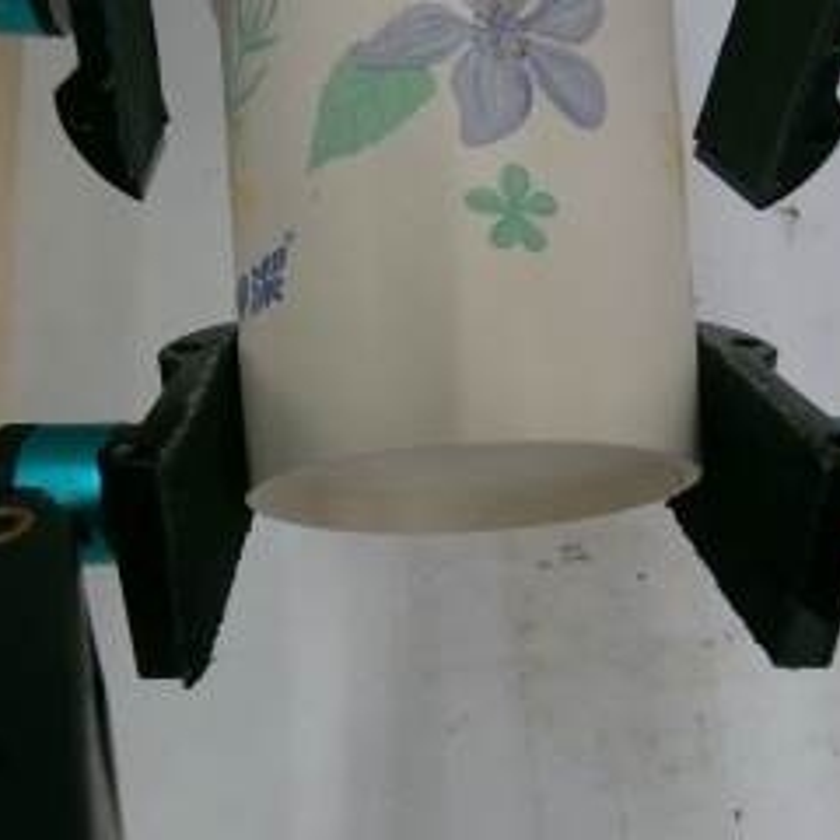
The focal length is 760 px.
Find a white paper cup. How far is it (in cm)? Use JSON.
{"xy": [463, 288], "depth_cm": 6.7}
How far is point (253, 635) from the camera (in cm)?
21.1
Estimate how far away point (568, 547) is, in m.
0.226
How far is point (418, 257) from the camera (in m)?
0.068
